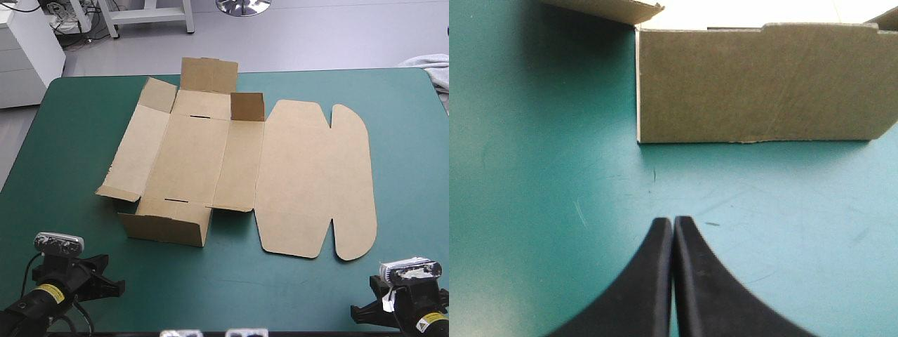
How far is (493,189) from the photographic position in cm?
19.8

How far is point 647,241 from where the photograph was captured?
9.7 centimetres

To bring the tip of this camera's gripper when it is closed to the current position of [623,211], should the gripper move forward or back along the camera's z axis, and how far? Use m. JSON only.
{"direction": "forward", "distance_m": 0.085}

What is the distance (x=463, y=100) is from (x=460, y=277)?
0.339 feet

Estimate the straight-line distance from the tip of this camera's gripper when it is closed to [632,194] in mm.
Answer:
92

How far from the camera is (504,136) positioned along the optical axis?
207 millimetres

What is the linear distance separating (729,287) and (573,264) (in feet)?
0.461

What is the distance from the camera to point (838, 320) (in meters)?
0.201

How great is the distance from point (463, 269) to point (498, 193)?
42 mm

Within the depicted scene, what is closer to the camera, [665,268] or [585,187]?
[665,268]

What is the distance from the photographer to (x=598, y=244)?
19.9 centimetres

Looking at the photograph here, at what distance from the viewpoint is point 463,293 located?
0.179m

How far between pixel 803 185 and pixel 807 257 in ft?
0.145

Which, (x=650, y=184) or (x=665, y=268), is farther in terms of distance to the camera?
(x=650, y=184)

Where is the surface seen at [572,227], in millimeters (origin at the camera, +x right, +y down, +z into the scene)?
(-56, 44, 200)

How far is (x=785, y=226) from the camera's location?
0.707 ft

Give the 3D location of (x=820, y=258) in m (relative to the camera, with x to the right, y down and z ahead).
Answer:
(0.090, 0.065, 0.212)

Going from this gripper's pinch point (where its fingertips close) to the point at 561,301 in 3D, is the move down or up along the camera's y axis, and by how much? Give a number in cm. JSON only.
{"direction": "down", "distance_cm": 4.9}

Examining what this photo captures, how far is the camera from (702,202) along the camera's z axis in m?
0.213

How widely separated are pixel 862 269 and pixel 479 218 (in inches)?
8.80

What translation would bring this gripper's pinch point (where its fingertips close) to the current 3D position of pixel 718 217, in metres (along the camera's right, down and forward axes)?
(0.027, 0.009, 0.092)

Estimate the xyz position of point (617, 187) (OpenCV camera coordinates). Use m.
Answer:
(-0.032, 0.022, 0.209)

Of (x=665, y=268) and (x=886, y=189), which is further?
(x=886, y=189)

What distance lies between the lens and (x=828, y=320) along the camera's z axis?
0.656 feet

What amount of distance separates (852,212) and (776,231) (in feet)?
0.173
